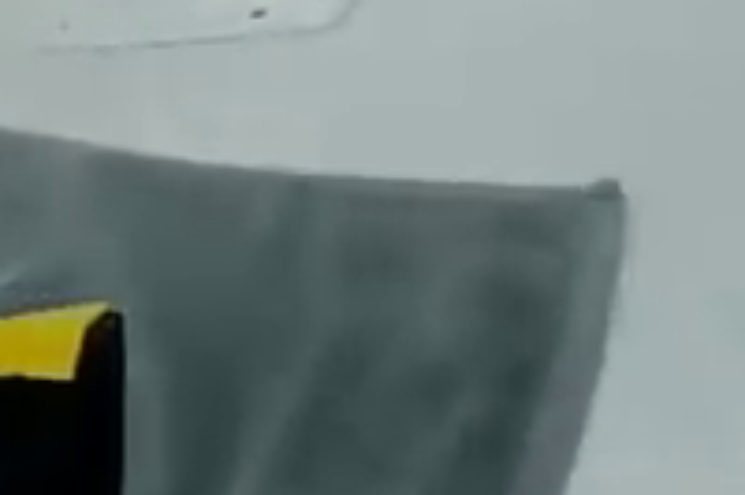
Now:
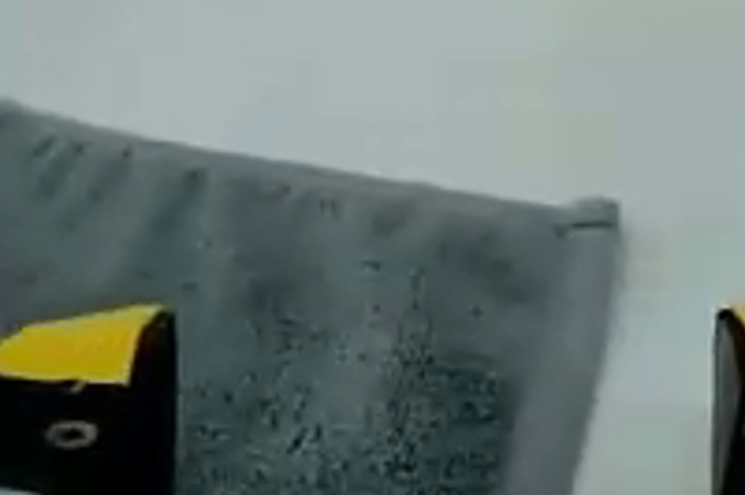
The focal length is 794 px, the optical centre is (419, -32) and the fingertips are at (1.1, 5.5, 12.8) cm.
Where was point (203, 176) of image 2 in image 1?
[284, 193]
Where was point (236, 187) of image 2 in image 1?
[306, 200]
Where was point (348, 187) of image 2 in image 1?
[398, 191]
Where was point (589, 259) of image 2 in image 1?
[599, 234]
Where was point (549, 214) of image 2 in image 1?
[563, 194]
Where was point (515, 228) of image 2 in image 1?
[537, 212]
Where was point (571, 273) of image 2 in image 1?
[580, 239]
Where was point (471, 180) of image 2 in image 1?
[501, 181]
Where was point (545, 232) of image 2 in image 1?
[560, 212]
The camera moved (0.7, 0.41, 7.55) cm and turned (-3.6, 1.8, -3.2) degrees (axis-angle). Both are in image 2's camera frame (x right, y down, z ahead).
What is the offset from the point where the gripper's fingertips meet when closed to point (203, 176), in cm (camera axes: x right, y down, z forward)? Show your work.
In image 1: (284, 193)
Lens distortion: too large to triangulate
Depth: about 22.1 cm
Right of the camera: about -6.4 cm
Down from the camera: about 6.1 cm
Offset = (right, down, depth) - fingertips = (-6.4, 6.1, 22.1) - (1.1, 5.5, 12.8) = (-7.5, 0.6, 9.3) cm
Between the fingers? no
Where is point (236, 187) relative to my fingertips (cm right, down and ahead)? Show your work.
In image 1: (306, 200)
Lens distortion: small
Corrected for the turn = (306, 200) rotated by (3.6, -1.8, 3.2) degrees = (271, 141)
Parallax in y = 141 - 187 = -46 px
Pixels from centre = 141 - (-32) = 173 px
Depth = (focal length * move down - pixels from centre * move ahead) / parallax = (794 * 0.41 - 173 * 7.55) / (-46) = (325.54 - 1306.15) / (-46) = -980.61 / (-46) = 21.3 cm
Right of the camera: about -5.2 cm
Down from the camera: about 6.2 cm
Offset = (right, down, depth) - fingertips = (-5.2, 6.2, 21.3) - (1.1, 5.5, 12.8) = (-6.3, 0.7, 8.5) cm
Between the fingers? no
